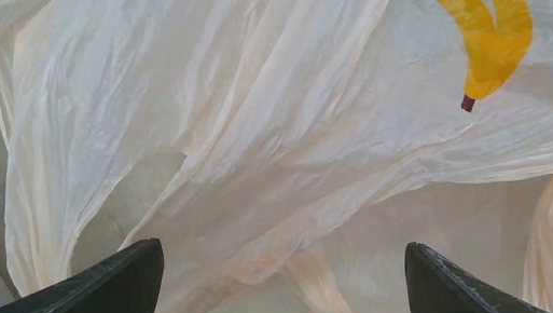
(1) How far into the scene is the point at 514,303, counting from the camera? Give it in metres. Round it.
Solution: 0.09 metres.
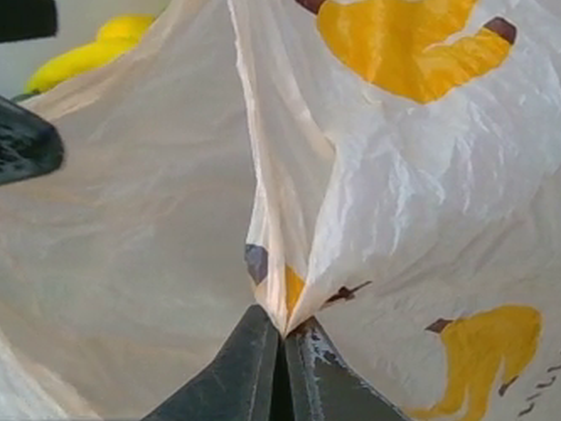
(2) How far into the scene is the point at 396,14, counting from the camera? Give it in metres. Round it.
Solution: 0.14 metres.
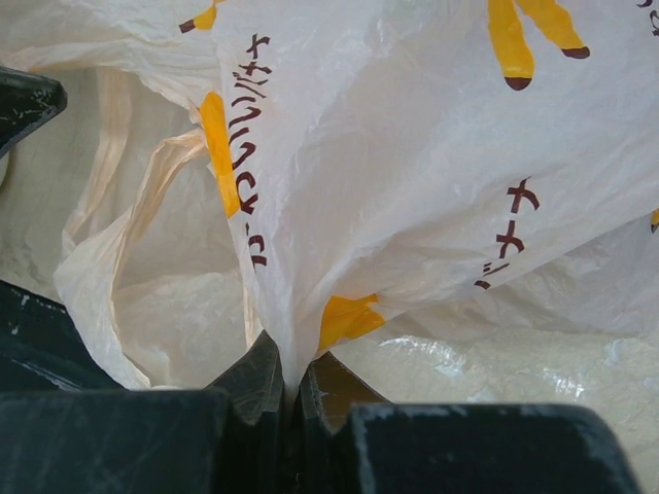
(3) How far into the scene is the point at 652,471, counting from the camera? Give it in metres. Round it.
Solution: 0.26 metres.
